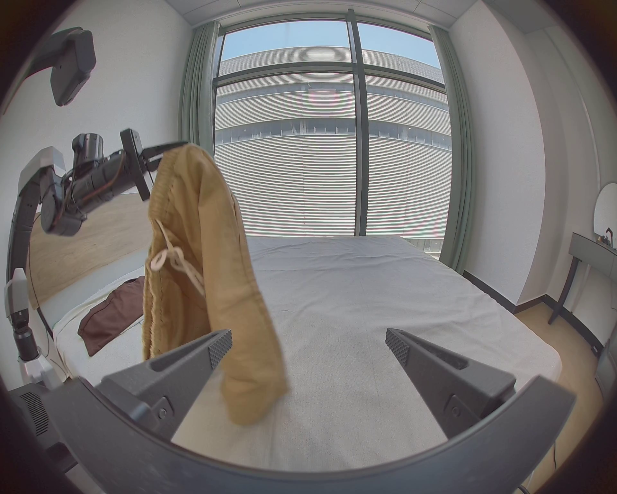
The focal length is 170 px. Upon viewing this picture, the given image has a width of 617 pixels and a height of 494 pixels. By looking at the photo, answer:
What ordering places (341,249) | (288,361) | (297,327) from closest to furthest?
(288,361), (297,327), (341,249)

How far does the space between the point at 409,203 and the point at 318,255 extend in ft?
3.543

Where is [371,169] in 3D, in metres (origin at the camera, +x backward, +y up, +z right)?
(-1.326, 0.677, 0.551)

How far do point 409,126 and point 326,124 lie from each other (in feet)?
2.594

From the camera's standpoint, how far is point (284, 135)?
1.330m

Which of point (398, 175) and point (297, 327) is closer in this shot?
point (297, 327)

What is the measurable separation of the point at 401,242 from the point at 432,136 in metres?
1.138

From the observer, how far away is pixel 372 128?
1222 mm

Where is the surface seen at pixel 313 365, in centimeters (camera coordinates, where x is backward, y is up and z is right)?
(-33.4, -27.1, 1.2)

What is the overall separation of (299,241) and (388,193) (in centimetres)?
91.7

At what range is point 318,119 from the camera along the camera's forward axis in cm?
129.5

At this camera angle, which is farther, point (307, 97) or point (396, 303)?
point (307, 97)

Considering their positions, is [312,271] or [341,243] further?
[341,243]

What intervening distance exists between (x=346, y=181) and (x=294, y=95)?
0.976 meters

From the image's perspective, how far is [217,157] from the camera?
1.346 meters

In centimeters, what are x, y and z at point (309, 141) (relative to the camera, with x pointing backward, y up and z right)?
(-135.5, 95.0, 1.4)

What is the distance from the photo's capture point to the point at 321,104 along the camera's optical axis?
49.21 inches

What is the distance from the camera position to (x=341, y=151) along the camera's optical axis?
1391 mm

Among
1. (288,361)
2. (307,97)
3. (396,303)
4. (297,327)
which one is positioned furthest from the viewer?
(307,97)

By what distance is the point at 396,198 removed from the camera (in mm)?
1389

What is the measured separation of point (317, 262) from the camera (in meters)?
0.910

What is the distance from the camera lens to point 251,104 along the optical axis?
1.228 metres

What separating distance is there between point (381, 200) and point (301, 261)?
0.983m
